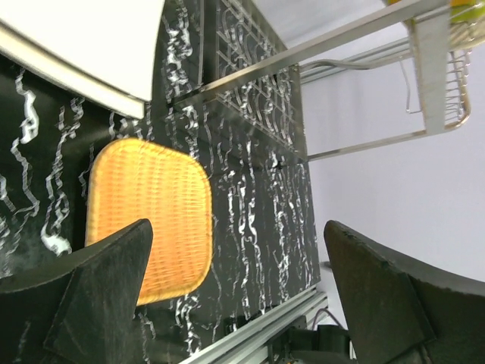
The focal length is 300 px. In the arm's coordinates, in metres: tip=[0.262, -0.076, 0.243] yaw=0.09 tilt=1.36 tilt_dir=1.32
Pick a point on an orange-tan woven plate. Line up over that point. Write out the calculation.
Orange-tan woven plate: pixel (140, 180)
Where the gripper would land: (26, 245)
Error right in the picture ≈ 0.108 m
Error up in the picture ≈ 0.094 m
Picture right, in the arm's axes = (cos(yaw), sin(yaw)) = (cos(0.09), sin(0.09)) = (0.996, 0.090)
Picture up, in the arm's axes = (-sin(yaw), cos(yaw)) = (-0.090, 0.996)
Move = error right × picture right + error up × picture up = 0.108 × (0.996, 0.090) + 0.094 × (-0.090, 0.996) = (0.099, 0.103) m
Goal = tip + move = (0.262, -0.076) + (0.099, 0.103) = (0.361, 0.027) m
Distance to move = √(0.099² + 0.103²) = 0.143 m
Already lined up (within 0.02 m)? 0.143 ≥ 0.02, so no
